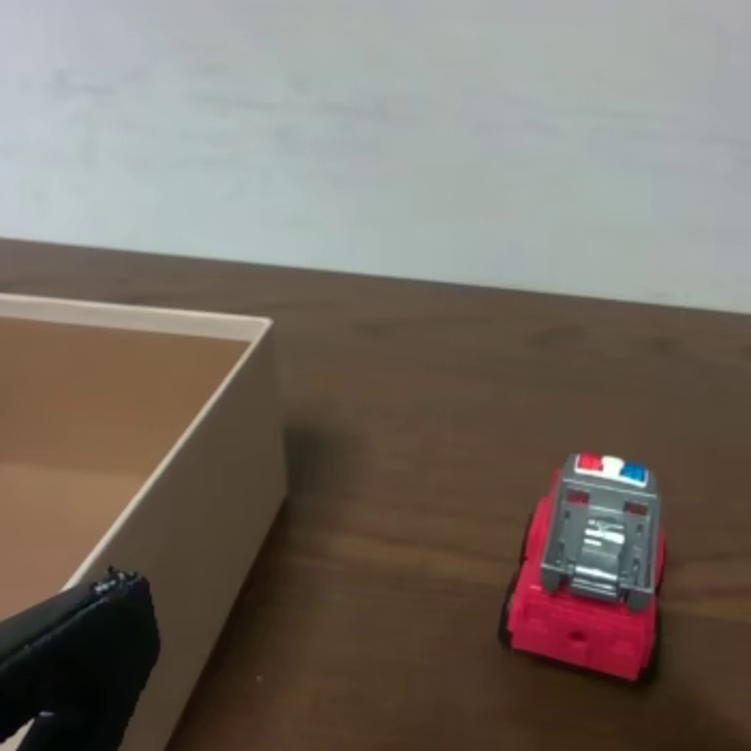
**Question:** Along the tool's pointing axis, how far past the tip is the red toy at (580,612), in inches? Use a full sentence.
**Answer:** The red toy at (580,612) lies ahead of the gripper tips, along the gripper axis, by 4.7 inches.

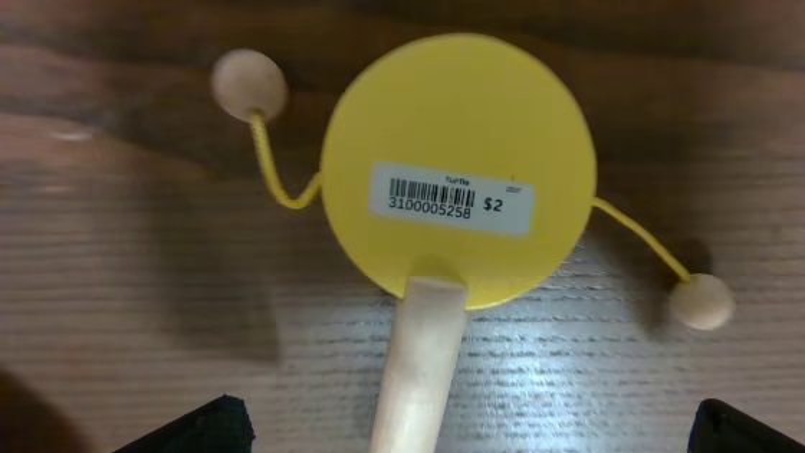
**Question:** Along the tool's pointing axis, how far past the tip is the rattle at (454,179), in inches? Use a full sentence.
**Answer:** The rattle at (454,179) lies ahead of the gripper tips, along the gripper axis, by 0.4 inches.

